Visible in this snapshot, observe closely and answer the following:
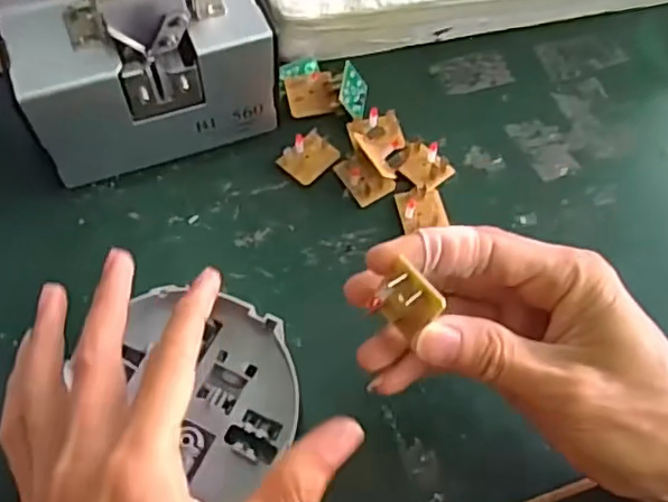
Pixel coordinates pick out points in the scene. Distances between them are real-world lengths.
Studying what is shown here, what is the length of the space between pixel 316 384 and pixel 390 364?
0.251 ft

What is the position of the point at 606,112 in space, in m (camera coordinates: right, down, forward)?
(0.167, -0.085, 0.412)

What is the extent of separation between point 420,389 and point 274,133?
0.555ft

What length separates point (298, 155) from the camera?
1.252 feet

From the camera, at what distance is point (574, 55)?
0.43m

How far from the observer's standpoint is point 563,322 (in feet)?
0.83

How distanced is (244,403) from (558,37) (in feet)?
1.03

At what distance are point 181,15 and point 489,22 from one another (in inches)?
7.72

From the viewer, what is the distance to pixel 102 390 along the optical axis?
24.9cm

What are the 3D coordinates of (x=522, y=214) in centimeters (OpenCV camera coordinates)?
(10.5, -2.0, 37.4)

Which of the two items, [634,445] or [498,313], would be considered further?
[498,313]

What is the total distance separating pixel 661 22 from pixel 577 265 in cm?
28.8

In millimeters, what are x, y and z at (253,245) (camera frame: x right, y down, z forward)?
(-43, -3, 359)

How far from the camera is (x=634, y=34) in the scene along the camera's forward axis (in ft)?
1.47

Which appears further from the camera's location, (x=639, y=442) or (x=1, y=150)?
(x=1, y=150)

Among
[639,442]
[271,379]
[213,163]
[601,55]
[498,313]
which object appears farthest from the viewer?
[601,55]

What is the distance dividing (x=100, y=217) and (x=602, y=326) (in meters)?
0.26

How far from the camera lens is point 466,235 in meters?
0.25

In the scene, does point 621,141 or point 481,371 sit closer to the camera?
point 481,371

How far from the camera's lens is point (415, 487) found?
11.94 inches

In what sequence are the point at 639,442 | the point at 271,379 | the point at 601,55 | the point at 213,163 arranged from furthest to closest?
the point at 601,55 → the point at 213,163 → the point at 271,379 → the point at 639,442

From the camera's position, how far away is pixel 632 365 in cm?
24.1

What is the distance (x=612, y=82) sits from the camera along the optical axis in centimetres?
42.2
